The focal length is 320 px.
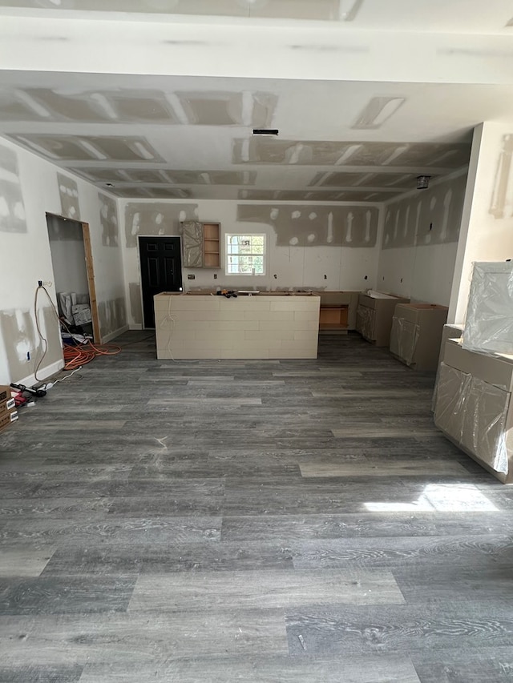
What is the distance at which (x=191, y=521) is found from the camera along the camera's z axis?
1877 mm

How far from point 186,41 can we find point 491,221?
122 inches

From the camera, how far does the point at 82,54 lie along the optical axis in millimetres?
2184

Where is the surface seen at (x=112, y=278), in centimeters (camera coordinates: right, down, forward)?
(-285, -125, 632)

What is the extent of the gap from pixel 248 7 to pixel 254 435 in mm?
3052

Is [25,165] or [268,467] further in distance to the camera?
[25,165]

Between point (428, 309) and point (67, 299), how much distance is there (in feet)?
20.1

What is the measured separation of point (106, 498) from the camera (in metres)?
2.06

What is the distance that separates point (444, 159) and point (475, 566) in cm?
445

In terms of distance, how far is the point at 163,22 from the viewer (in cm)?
217

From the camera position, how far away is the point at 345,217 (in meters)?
6.86

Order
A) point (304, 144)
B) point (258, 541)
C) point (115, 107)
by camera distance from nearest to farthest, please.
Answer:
point (258, 541)
point (115, 107)
point (304, 144)

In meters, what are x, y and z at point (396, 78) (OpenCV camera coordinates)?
(1.01, -1.91, 2.31)

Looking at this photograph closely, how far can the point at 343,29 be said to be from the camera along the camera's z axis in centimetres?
224

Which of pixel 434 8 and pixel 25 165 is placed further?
pixel 25 165

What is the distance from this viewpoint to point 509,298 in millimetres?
2195

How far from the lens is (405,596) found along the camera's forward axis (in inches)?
57.4

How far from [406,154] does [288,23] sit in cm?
235

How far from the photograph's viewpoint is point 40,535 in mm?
1776

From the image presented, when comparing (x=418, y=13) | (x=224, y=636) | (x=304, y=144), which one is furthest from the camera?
(x=304, y=144)

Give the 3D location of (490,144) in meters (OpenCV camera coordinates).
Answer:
(2.22, -1.87, 3.04)

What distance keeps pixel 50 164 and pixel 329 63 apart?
12.7 feet
